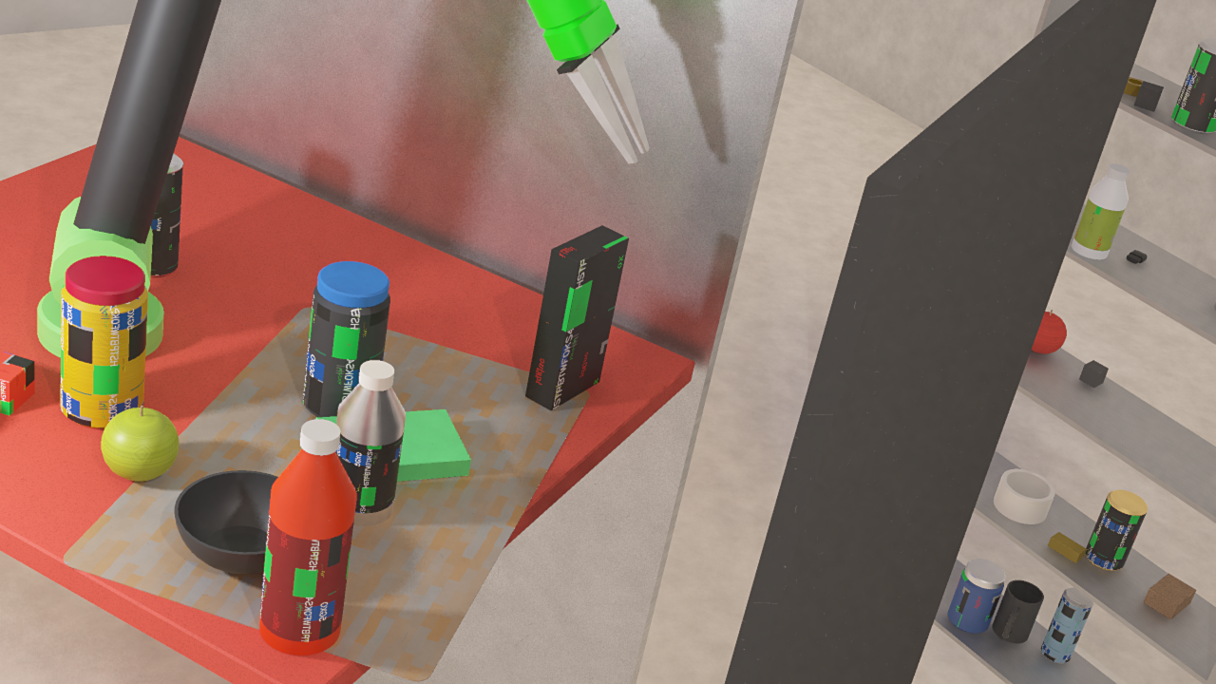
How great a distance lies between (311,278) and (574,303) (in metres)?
0.370

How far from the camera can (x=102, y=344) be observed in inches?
59.57

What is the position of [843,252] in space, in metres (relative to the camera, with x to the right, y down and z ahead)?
(0.591, -0.226, 4.156)

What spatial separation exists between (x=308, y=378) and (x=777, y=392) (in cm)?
199.7

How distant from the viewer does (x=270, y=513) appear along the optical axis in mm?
1306

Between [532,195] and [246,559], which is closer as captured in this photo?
[246,559]

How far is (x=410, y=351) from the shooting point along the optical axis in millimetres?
1780

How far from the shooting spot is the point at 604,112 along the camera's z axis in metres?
1.671

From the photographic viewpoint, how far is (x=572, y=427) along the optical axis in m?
1.711

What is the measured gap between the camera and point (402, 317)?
1840 millimetres

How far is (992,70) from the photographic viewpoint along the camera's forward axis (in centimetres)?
473.9

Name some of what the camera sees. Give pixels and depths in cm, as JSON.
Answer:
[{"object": "box", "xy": [576, 316], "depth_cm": 168.3}]

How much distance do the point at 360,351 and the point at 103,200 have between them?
11.27 inches

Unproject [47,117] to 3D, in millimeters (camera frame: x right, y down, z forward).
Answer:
(-1361, -546, 4019)

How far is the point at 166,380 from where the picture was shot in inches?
65.18

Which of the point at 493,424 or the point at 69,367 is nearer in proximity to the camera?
the point at 69,367

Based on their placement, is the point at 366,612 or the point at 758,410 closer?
the point at 366,612

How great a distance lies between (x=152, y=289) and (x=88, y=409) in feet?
0.911
